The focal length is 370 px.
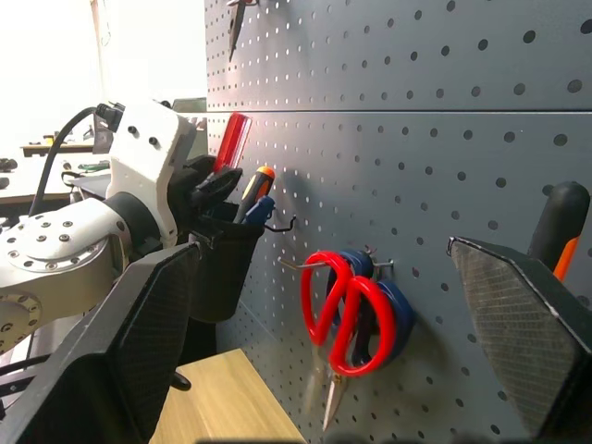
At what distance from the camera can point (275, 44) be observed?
0.40 metres

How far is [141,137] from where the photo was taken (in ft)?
0.75

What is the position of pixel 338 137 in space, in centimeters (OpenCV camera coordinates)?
(4.0, -7.2, 31.2)

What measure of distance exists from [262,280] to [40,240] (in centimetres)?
33.8

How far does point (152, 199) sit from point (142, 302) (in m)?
0.18

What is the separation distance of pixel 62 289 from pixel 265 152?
29.5cm

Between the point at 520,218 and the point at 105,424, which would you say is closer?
the point at 105,424

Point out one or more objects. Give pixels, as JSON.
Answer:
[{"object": "black holder", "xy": [222, 268]}]

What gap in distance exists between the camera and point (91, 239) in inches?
8.42

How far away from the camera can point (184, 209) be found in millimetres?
269

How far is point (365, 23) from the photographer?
26.7 cm

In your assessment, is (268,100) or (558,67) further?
(268,100)

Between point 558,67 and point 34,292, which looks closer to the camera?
point 558,67

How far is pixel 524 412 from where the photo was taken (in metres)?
0.07

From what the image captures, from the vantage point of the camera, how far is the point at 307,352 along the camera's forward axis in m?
0.42

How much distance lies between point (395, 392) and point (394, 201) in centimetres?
15.2

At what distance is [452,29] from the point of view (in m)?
0.20

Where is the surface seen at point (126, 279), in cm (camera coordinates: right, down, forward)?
(-3.5, 1.2, 7.8)
